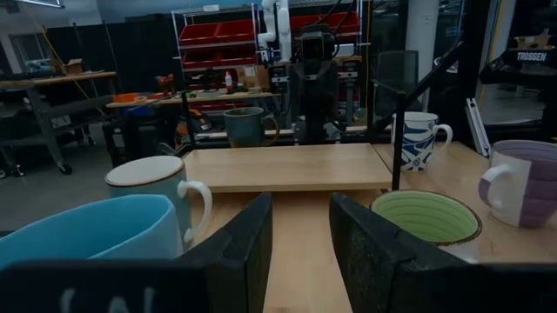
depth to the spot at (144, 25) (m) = 4.00
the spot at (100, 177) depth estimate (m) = 2.95
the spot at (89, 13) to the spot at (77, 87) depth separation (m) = 0.54
